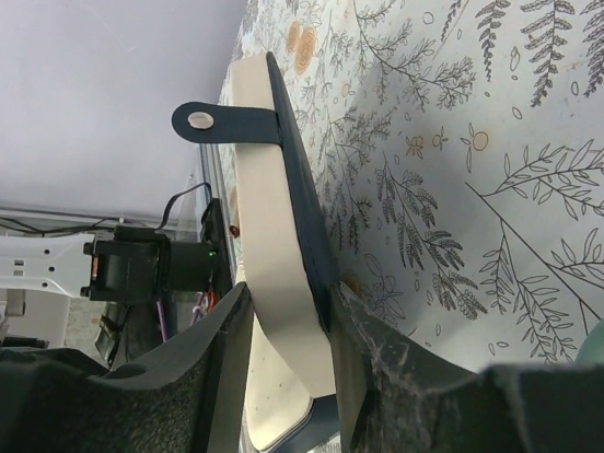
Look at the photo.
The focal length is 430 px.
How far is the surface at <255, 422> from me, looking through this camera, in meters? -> 0.273 meters
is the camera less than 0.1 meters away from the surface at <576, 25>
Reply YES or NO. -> NO
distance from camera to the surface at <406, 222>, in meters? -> 0.223 meters
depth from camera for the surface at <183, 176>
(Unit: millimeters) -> 805 millimeters
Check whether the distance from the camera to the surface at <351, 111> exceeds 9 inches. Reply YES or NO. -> YES
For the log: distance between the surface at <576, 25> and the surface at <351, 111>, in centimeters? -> 14.9 centimeters
